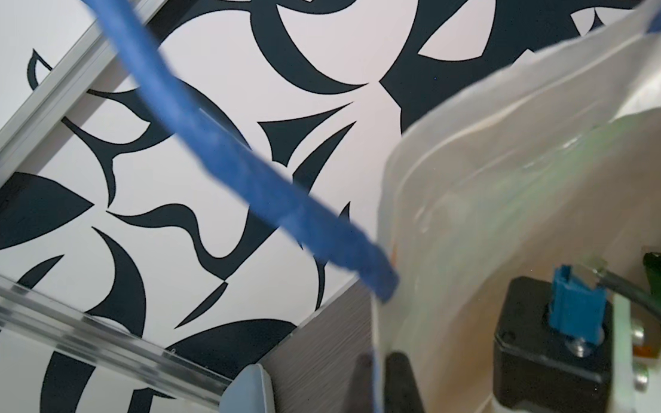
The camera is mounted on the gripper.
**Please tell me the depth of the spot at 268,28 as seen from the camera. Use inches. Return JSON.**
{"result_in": 15.8}

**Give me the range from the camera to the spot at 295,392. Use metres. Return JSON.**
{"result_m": 0.550}

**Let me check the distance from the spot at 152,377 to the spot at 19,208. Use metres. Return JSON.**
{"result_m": 0.254}

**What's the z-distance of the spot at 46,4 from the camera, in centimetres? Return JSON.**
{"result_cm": 36.1}

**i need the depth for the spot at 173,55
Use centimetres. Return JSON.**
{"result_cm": 40.1}

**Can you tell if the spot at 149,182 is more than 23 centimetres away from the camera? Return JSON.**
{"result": true}

